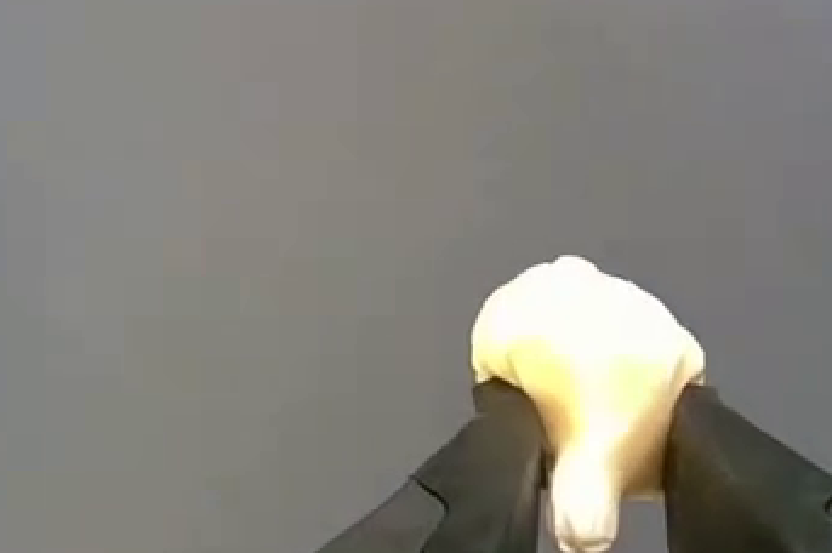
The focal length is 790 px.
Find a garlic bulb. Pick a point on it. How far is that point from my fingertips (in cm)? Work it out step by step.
Where the fingertips would meet: pixel (591, 434), depth ≈ 11.0 cm
Garlic bulb: pixel (580, 365), depth ≈ 9.8 cm
Forward = object depth − fingertip depth = 9.8 − 11.0 = -1.2 cm
Right of the fingertips ≈ -0.2 cm
Down from the fingertips ≈ -1.1 cm
Straight-line distance = √(forward² + right² + down²) = √((-1.2)² + (-0.2)² + (-1.1)²) = 1.6 cm
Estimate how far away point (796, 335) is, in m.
0.184
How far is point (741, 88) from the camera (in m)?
0.182
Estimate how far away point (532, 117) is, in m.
0.181
